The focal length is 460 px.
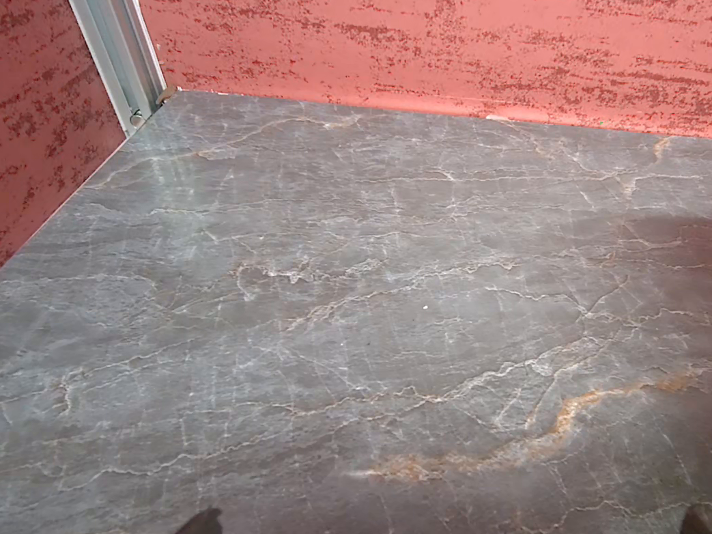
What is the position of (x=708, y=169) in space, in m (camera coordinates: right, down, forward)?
(0.288, -0.076, 0.326)

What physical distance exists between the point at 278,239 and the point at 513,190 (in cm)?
16.6

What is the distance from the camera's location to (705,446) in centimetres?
18.0

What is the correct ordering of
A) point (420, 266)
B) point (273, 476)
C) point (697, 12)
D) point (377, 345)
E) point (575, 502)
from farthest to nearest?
point (697, 12) → point (420, 266) → point (377, 345) → point (273, 476) → point (575, 502)

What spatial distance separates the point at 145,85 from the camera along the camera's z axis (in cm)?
46.1

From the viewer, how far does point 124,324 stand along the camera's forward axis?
10.36 inches

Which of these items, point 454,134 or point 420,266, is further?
point 454,134

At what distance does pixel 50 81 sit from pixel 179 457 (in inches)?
12.59

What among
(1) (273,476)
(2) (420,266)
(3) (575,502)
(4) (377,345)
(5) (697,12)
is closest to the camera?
(3) (575,502)

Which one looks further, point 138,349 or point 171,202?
point 171,202

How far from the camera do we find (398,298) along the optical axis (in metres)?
0.26

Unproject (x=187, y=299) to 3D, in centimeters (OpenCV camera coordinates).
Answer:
(-8.7, 1.6, 27.2)

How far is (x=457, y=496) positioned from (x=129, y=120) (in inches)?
17.03

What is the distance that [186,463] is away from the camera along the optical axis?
0.679ft

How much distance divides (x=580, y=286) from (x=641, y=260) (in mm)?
51

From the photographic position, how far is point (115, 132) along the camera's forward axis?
47.4 centimetres

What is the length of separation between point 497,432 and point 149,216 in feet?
0.81

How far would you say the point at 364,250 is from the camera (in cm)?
28.8

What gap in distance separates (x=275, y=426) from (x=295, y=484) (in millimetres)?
27

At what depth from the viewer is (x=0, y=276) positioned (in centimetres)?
29.5

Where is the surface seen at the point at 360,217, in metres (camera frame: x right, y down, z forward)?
(0.005, -0.031, 0.311)

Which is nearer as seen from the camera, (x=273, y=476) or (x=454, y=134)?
(x=273, y=476)

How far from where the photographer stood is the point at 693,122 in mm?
378
